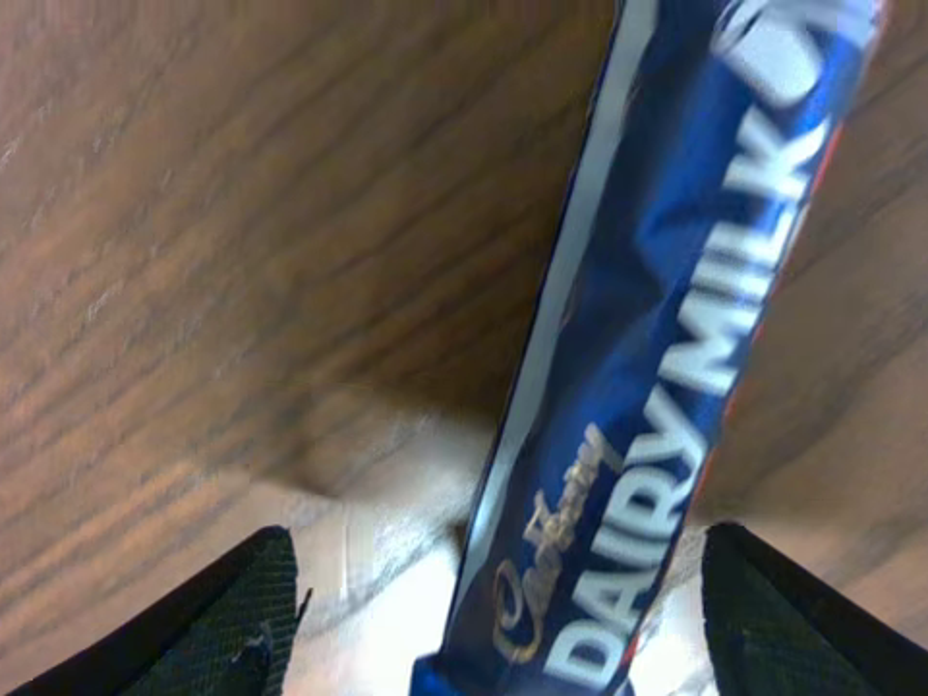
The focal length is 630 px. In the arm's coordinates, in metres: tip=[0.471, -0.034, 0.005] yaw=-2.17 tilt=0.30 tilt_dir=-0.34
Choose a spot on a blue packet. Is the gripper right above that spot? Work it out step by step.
Blue packet: pixel (731, 76)
Spot straight below the gripper: (489, 575)
Gap right in the image ≈ 0.027 m
Gap up in the image ≈ 0.068 m
Image right, in the arm's axes = (cos(yaw), sin(yaw)) = (cos(-2.17), sin(-2.17)) = (-0.564, -0.826)
Image up, in the arm's axes = (-sin(yaw), cos(yaw)) = (0.826, -0.564)
Move = gap right × image right + gap up × image up = 0.027 × (-0.564, -0.826) + 0.068 × (0.826, -0.564) = (0.041, -0.061) m
New position = tip + move = (0.471, -0.034) + (0.041, -0.061) = (0.512, -0.095) m
Distance to move = √(0.041² + (-0.061)²) = 0.073 m
Lined up (within 0.02 m)? 0.073 ≥ 0.02, so no
